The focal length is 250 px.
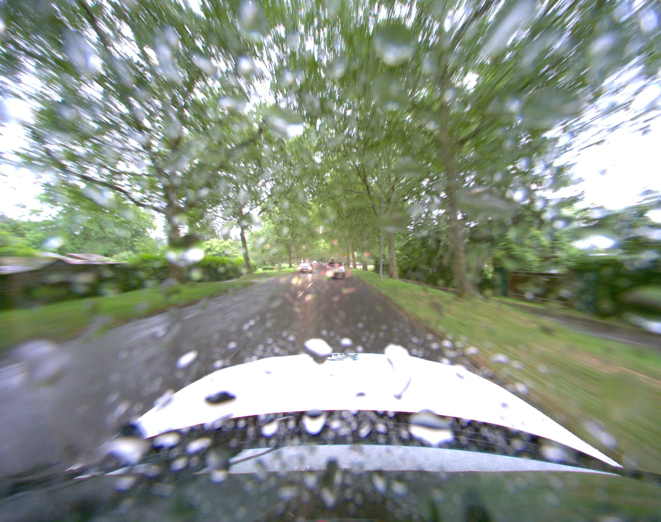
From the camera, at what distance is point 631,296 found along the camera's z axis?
8978 millimetres

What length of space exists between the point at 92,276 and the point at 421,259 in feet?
88.2

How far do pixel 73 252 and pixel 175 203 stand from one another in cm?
4433

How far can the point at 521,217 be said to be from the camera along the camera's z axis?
1879 centimetres

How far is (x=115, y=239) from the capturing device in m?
45.0

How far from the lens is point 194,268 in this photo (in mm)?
23905

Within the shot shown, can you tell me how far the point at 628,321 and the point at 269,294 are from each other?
13.9m

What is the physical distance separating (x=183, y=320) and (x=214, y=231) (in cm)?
2584

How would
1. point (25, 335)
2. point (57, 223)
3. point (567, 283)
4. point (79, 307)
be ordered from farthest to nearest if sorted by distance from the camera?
point (57, 223), point (567, 283), point (79, 307), point (25, 335)

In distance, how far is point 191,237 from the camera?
2502cm

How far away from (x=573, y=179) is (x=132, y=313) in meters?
14.7

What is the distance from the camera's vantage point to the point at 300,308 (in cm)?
812

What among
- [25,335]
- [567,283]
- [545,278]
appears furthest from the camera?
[545,278]

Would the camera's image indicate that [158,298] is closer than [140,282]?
Yes

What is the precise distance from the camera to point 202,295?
34.2 feet

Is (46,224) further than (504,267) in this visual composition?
Yes

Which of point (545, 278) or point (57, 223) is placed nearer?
point (545, 278)

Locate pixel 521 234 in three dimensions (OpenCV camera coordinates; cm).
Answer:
(1273, -169, 1691)

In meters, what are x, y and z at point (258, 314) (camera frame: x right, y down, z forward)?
(-2.20, 1.58, 7.12)

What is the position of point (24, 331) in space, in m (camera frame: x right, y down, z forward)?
(-5.85, 1.33, 4.66)

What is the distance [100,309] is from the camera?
6.83 m

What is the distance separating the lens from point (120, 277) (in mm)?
16378

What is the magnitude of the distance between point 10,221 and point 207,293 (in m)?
9.20
